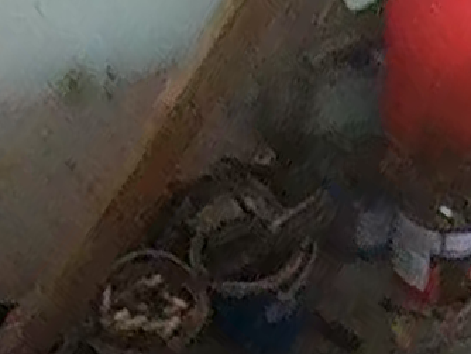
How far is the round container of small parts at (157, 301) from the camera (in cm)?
117.9
